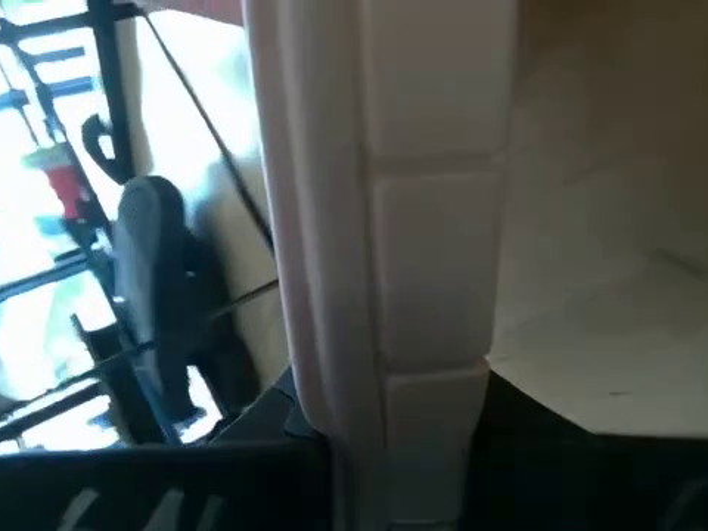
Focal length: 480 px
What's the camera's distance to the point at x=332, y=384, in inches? Its depth is about 2.5 in.
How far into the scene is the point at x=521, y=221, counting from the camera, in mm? Estimated at 122 mm.
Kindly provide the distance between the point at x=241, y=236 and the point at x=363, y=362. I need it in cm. roughly 25.9 cm
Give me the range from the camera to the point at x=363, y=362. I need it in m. Around 0.061 m.
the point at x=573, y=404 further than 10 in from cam Nope
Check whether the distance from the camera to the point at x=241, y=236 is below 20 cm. Nope
